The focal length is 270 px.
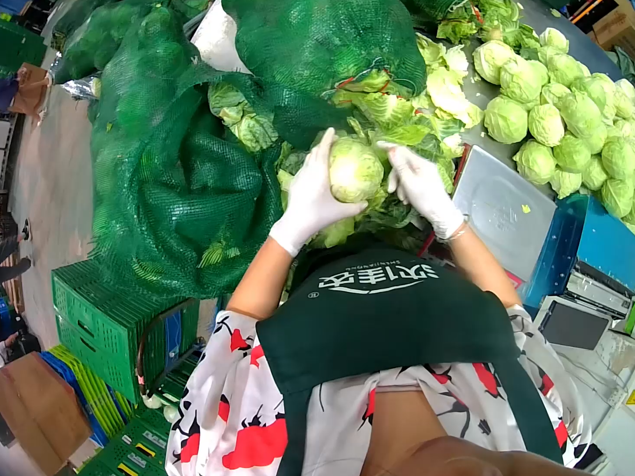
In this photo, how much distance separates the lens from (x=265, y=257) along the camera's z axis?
0.386 metres

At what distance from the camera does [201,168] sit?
49.4 centimetres

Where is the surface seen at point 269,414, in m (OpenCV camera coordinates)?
(-0.042, 0.150, 0.189)

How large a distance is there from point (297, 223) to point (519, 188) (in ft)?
1.678

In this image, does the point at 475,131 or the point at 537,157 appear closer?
the point at 537,157

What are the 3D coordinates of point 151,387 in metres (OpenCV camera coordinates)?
(-0.682, 0.604, 0.806)

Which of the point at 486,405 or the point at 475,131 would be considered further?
the point at 475,131

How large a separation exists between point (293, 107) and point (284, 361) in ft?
1.359

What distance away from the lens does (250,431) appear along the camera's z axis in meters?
0.172

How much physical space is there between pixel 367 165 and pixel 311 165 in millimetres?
81

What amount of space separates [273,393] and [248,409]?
28 millimetres

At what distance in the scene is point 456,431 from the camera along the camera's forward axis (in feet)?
0.459

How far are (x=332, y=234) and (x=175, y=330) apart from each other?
0.927 m

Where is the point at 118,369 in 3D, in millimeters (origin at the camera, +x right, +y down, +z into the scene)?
(-773, 501, 725)

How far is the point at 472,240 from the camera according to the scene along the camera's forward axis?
0.345 metres

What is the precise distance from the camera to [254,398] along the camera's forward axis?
20.0cm

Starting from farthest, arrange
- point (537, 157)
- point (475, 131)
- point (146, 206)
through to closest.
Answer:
point (475, 131) → point (537, 157) → point (146, 206)

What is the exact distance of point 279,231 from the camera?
0.398m

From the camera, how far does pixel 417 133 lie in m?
0.405

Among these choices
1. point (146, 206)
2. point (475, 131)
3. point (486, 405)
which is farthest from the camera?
point (475, 131)

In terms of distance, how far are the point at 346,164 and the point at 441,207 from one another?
14.9 cm

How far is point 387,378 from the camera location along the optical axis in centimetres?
18.6
